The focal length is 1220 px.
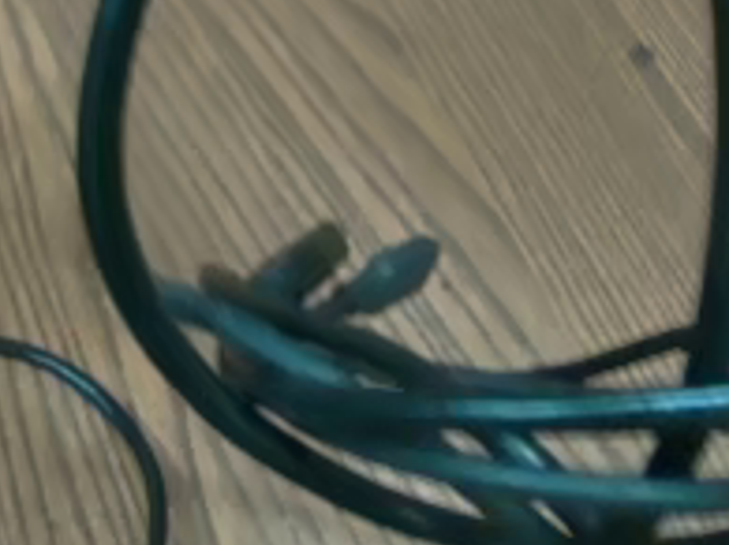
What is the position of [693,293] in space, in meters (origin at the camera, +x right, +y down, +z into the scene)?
(0.107, 0.007, 0.400)

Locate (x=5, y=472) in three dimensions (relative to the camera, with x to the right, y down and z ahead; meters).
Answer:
(-0.095, 0.053, 0.317)

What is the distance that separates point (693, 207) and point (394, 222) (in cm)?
10.7

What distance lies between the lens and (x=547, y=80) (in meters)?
0.438

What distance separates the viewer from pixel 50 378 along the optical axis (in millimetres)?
335

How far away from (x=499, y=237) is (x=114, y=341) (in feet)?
0.422

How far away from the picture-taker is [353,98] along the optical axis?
0.413 m

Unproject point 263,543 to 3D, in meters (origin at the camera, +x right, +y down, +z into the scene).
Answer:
(-0.027, 0.073, 0.322)

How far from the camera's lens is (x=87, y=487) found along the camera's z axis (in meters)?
0.320

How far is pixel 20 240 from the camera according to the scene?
35.6 cm

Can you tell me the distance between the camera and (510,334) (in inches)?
14.76

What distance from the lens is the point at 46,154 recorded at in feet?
1.227

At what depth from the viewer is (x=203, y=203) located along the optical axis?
1.237 ft

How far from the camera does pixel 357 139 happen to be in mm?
404
